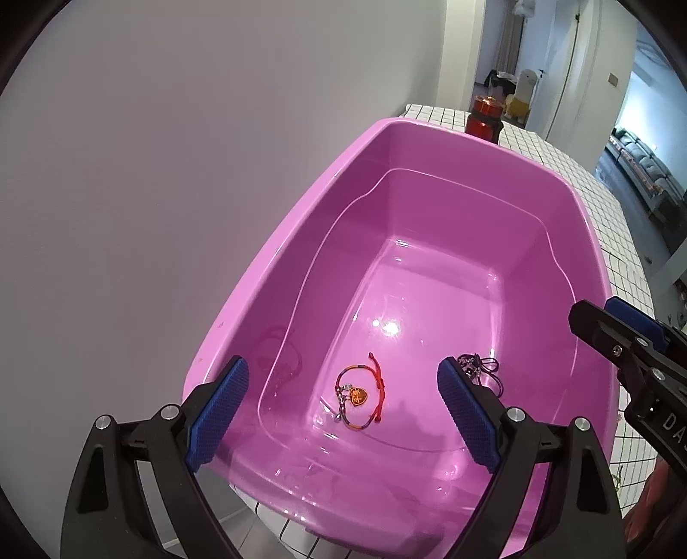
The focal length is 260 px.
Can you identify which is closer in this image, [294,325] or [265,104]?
[294,325]

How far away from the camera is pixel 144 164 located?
0.139 meters

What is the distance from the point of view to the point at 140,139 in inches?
4.89

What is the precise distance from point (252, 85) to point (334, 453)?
0.390 meters

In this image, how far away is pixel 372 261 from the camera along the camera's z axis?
363 mm

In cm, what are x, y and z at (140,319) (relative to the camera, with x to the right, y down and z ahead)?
(-18.0, 2.9, 18.1)

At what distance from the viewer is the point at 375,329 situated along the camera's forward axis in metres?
0.318

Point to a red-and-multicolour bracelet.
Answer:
[365,398]

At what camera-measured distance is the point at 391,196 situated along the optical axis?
32.9 centimetres

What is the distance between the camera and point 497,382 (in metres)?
0.259

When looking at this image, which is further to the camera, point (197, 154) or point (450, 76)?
point (450, 76)

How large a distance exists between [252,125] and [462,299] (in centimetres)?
33.9

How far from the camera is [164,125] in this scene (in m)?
0.138

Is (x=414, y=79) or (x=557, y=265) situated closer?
(x=557, y=265)

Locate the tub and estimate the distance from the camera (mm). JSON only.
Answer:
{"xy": [279, 241], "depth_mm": 156}

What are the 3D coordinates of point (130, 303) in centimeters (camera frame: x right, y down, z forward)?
(-17.8, 1.4, 16.7)

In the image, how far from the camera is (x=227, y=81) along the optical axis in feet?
0.551

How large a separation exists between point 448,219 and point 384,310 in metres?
0.152

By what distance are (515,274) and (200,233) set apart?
390 millimetres
